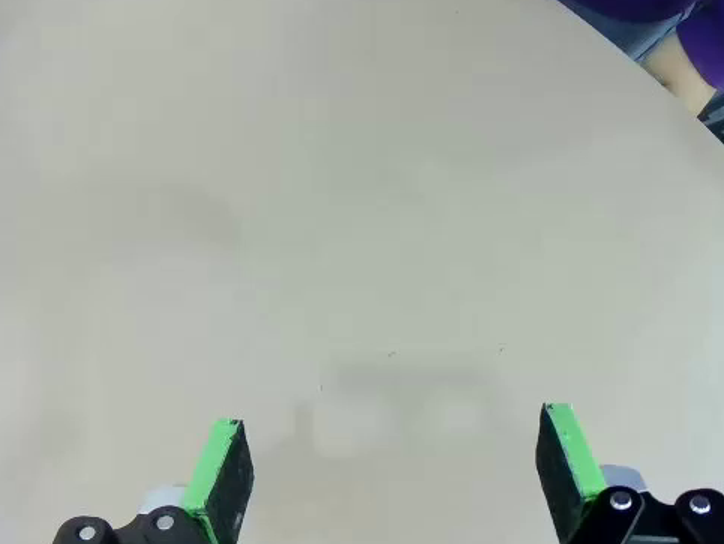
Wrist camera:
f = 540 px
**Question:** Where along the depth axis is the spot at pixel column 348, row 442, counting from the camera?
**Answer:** 25.2 centimetres.

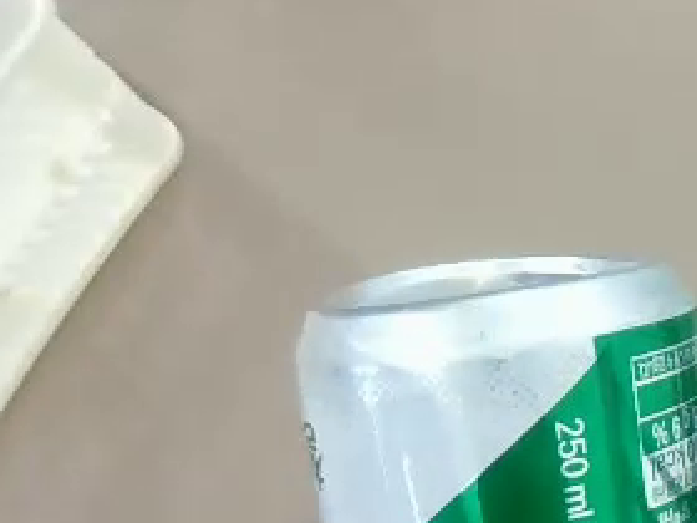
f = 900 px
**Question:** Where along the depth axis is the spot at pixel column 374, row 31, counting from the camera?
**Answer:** 42.0 centimetres.

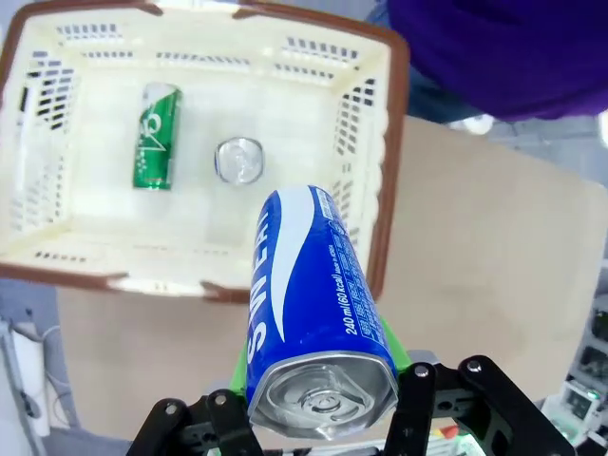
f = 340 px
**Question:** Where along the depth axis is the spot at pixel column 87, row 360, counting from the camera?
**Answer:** 42.1 centimetres.

